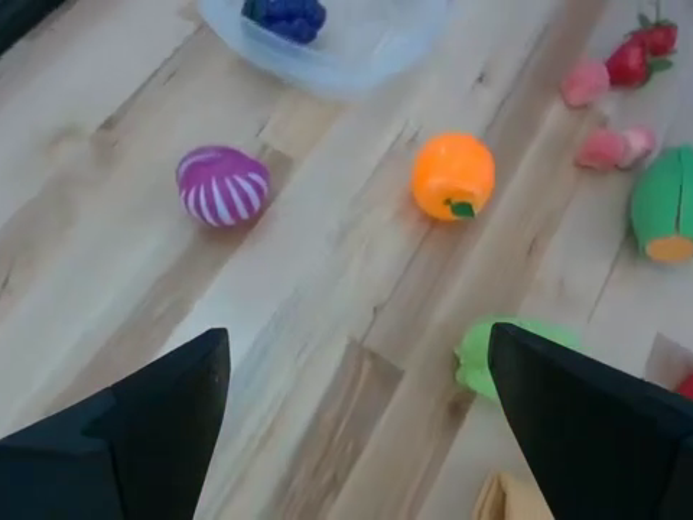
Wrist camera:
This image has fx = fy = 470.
Question: Say which is more distant from the camera: the point at (568, 285) or the point at (591, 471).
Answer: It would be the point at (568, 285).

Question: 4 cm — is the point at (159, 383) closer than that to the camera? Return a boolean.
Answer: False

Question: The point at (553, 458) or the point at (683, 448): which one is nearer the camera?
Answer: That's the point at (683, 448).

Question: Where along the depth axis is the point at (467, 291), counting from the camera?
Answer: I'd say 31.3 cm.

Question: Checking: how far is the point at (591, 471) from the point at (467, 291)?
Answer: It comes to 24.2 cm.

Question: Estimate the distance from the camera to the point at (67, 127).
Answer: Estimated at 30.9 cm.

